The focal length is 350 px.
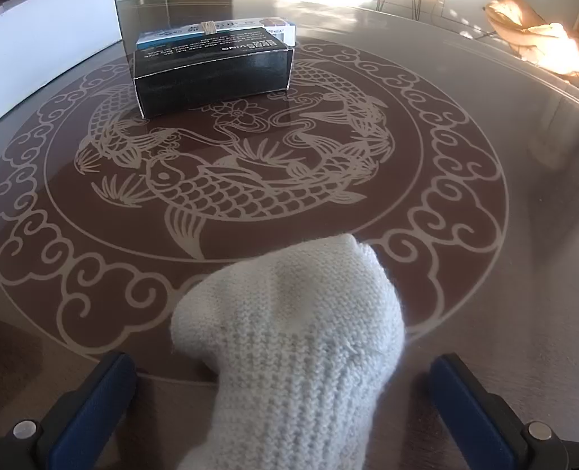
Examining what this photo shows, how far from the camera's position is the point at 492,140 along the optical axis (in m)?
0.21

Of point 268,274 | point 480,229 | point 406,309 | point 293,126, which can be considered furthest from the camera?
point 293,126

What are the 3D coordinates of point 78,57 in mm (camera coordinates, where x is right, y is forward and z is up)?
(-229, 293, 200)

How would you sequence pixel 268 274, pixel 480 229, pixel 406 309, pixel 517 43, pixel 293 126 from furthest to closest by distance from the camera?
pixel 517 43
pixel 293 126
pixel 480 229
pixel 406 309
pixel 268 274

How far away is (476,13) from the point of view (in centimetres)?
187.2

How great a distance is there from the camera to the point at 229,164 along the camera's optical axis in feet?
0.59

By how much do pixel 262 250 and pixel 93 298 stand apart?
0.08 metres

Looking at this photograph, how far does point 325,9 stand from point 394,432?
0.49m

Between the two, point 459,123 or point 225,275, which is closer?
point 225,275

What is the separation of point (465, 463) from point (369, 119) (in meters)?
0.20

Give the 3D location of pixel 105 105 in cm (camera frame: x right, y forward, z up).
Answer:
(-14.2, 22.9, 10.3)

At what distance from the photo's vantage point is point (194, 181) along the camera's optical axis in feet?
0.56

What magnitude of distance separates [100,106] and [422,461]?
11.57 inches

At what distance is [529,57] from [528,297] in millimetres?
1876

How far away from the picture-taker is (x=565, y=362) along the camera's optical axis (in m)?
0.11

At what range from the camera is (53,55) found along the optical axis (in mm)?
262

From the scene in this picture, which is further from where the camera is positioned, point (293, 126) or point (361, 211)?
point (293, 126)

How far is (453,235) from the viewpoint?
6.06 inches

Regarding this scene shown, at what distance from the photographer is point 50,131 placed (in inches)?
8.32

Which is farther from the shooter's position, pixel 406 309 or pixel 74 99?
pixel 74 99

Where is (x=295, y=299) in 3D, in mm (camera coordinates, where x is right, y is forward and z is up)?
(2, 90, -17)

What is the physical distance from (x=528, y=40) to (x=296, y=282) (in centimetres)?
187.0

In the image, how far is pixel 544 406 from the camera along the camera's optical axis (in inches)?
3.90
